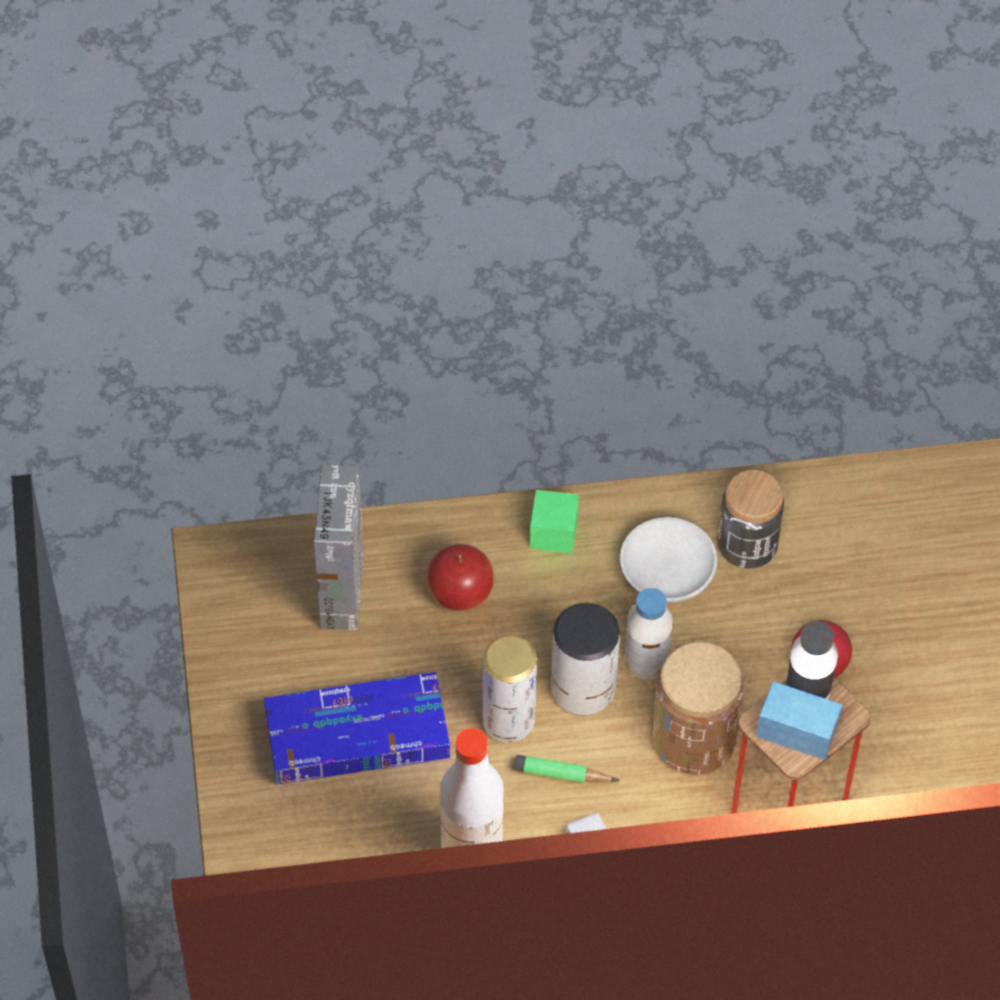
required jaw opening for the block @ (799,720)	0.07 meters
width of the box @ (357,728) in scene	0.09 meters
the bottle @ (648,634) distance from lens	3.33 meters
